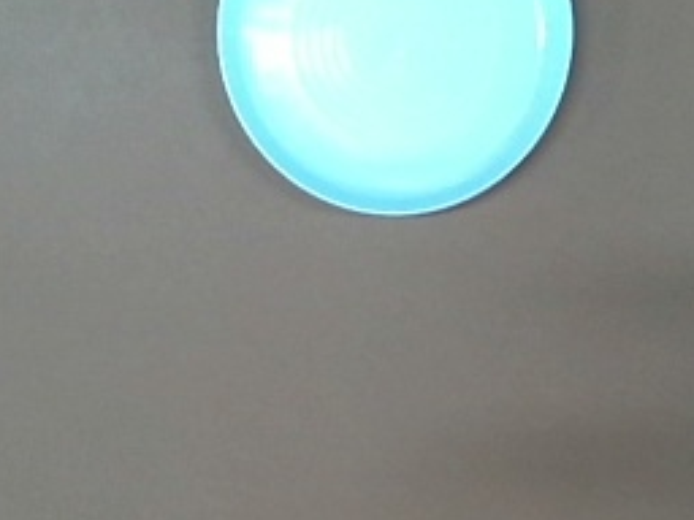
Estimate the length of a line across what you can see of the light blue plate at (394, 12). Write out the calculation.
True size ≈ 18.7 cm
Opposite edges: (218, 29), (573, 29)
Apparent size = 573 - 218 = 355 px
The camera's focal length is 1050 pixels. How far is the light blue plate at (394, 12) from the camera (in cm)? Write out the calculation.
Distance from the camera = focal length * true size / apparent size = 1050 * 18.7 / 355 = 55.3 cm
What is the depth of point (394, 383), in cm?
60.4
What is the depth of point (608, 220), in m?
0.583
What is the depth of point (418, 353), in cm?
60.0
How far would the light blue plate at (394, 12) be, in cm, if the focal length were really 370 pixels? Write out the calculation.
Distance from the camera = focal length * true size / apparent size = 370 * 18.7 / 355 = 19.5 cm
